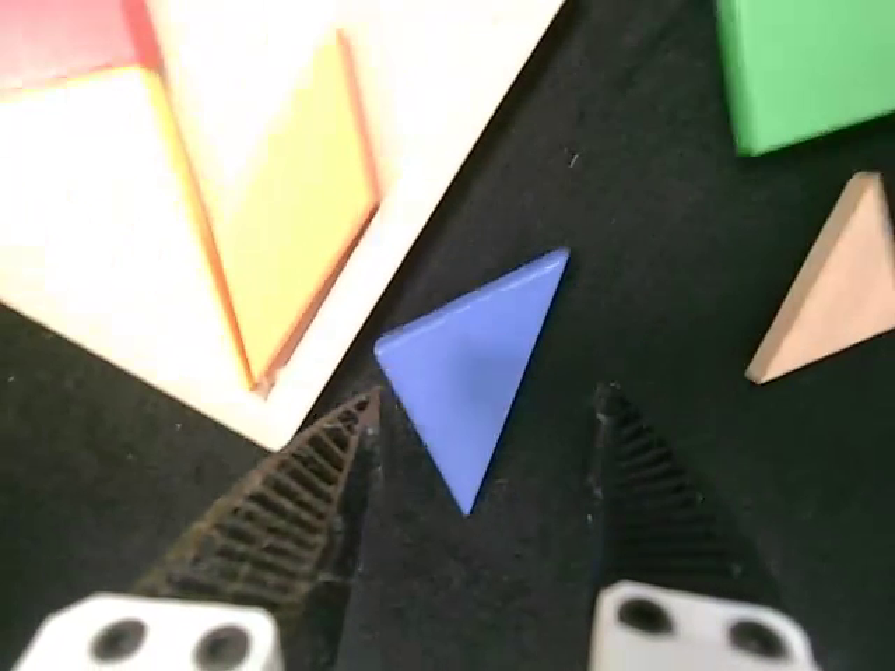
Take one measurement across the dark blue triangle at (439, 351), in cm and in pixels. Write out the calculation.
Actual size ~ 3.3 cm
Edge pixels: (389, 332), (520, 383)
Apparent size = sqrt((520 - 389)**2 + (383 - 332)**2) = 141 px
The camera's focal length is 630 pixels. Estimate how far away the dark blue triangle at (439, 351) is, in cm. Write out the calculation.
Depth = focal length * actual size / apparent size = 630 * 3.3 / 141 = 14.7 cm
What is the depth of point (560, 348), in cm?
15.4
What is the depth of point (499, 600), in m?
0.174
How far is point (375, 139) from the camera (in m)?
0.137
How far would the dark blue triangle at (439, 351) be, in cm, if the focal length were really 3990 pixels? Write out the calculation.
Depth = focal length * actual size / apparent size = 3990 * 3.3 / 141 = 93.4 cm
